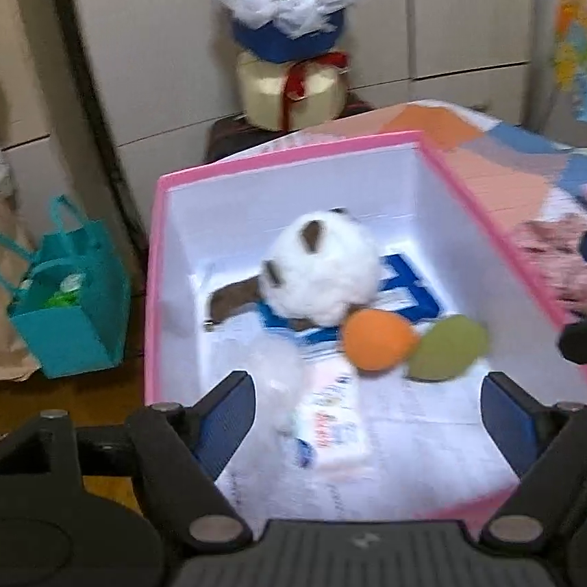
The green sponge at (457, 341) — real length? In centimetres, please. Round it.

5

